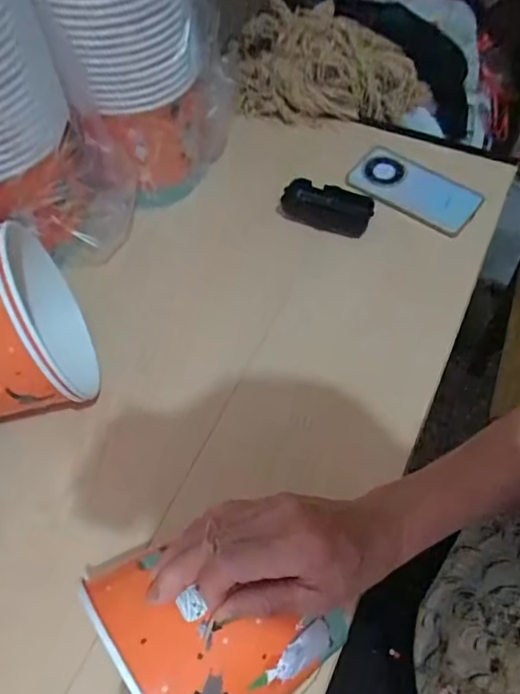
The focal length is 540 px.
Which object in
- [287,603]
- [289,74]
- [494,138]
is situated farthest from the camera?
[494,138]

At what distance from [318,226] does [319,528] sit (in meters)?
0.46

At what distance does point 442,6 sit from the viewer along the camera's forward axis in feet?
3.93

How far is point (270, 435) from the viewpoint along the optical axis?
0.57 m

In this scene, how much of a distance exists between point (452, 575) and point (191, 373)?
1.246ft

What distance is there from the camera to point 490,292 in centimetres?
124.6

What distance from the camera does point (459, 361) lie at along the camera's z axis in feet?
4.13

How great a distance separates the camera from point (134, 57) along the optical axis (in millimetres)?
577

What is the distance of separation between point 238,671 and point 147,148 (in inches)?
21.27

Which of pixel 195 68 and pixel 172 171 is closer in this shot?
pixel 195 68

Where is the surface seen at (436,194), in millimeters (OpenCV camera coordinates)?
(230, -188, 725)

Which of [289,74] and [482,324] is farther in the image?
[482,324]

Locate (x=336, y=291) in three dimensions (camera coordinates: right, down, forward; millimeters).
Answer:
(98, -63, 692)

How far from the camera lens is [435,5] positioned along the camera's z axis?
1.19 meters

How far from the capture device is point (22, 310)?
0.46m

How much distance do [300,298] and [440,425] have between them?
2.353 feet

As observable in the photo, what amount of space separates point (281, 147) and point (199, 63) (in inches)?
8.63

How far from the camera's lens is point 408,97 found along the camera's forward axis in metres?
0.88

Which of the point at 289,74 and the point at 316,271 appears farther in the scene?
the point at 289,74

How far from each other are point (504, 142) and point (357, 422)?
956 mm

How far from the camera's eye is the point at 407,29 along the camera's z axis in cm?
119.0

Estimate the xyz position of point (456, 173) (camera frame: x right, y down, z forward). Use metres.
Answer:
(0.283, -0.239, 0.805)

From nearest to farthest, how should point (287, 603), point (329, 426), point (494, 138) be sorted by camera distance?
point (287, 603) → point (329, 426) → point (494, 138)
